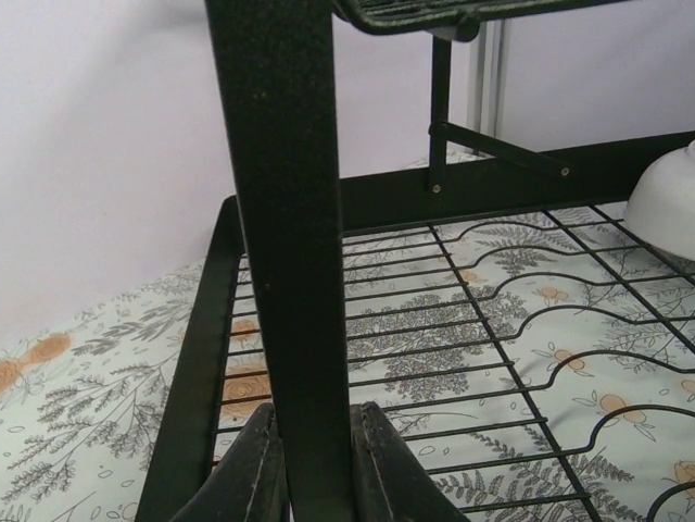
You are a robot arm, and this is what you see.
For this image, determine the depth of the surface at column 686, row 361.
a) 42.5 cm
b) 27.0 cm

b

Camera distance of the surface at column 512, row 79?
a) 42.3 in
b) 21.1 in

b

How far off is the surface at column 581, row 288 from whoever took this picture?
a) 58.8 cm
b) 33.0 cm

b

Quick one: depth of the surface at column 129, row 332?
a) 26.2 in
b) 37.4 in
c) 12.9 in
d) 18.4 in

c

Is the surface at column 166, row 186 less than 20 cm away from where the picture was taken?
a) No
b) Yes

a

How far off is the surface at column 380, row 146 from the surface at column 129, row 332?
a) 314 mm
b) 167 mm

a

